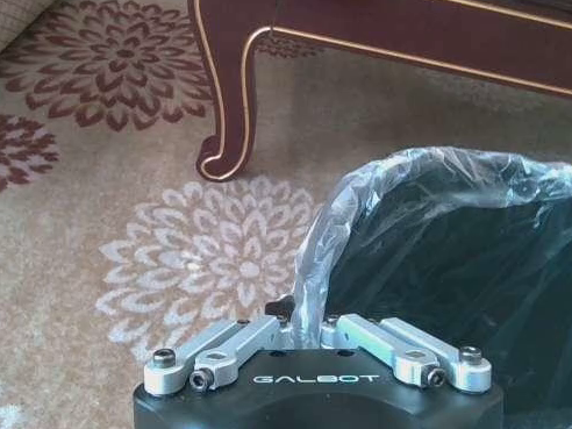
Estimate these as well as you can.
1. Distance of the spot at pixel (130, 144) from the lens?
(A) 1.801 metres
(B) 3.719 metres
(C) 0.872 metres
(C)
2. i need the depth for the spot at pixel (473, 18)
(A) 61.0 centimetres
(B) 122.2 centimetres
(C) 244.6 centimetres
(A)
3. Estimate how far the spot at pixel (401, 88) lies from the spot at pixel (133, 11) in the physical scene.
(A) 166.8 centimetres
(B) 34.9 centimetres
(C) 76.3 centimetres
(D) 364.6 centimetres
(C)
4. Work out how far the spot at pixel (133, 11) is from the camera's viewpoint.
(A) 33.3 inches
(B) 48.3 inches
(B)
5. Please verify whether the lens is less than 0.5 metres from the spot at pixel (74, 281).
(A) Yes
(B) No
(B)
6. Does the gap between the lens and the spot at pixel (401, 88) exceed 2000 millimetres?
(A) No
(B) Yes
(A)
